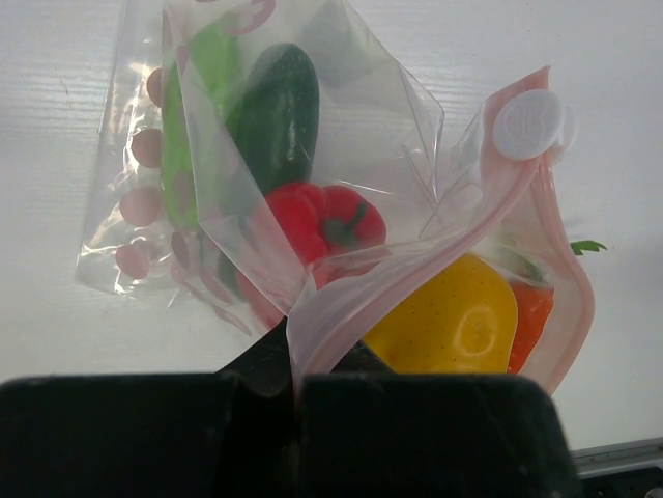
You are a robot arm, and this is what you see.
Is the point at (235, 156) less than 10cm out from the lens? nope
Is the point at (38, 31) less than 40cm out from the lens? yep
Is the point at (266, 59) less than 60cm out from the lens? yep
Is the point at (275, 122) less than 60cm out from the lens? yep
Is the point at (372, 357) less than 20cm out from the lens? yep
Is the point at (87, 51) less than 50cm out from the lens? yep
